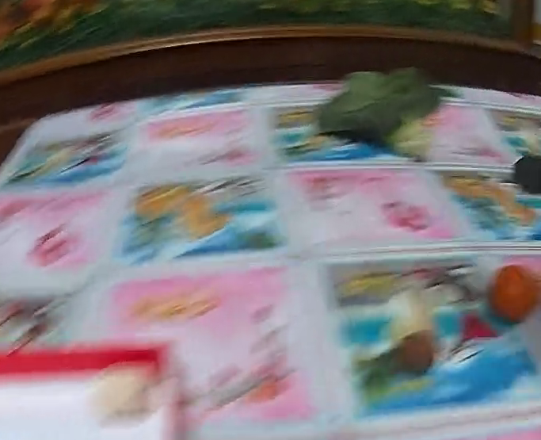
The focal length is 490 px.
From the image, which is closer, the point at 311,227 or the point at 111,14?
the point at 311,227

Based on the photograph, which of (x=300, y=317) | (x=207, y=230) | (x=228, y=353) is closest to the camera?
(x=228, y=353)

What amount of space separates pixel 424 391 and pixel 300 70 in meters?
1.197

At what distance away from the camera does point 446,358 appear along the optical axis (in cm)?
27.2

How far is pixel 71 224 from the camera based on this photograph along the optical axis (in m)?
0.403

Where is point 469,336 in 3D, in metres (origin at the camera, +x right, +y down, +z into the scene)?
(0.128, 0.065, 0.287)

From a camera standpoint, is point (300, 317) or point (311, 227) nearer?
point (300, 317)

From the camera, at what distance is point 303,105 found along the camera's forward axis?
601 millimetres

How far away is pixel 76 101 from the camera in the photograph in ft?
4.153

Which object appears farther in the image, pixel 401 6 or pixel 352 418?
pixel 401 6

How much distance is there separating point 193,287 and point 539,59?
1479 millimetres

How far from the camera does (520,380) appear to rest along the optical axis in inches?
10.11

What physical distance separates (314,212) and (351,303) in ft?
0.378

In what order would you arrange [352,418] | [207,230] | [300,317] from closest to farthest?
[352,418]
[300,317]
[207,230]

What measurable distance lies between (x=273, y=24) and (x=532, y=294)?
119.4 cm

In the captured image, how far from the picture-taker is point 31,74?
119.6 cm

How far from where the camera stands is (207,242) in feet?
1.222

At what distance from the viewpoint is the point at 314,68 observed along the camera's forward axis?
133.3cm

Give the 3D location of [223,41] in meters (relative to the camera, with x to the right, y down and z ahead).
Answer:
(-0.104, -0.486, 1.256)

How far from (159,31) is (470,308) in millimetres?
1212

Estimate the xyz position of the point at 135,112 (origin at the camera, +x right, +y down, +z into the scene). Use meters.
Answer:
(-0.165, -0.145, 0.608)

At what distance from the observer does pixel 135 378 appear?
0.225 meters

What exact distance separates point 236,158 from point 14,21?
107.7 cm
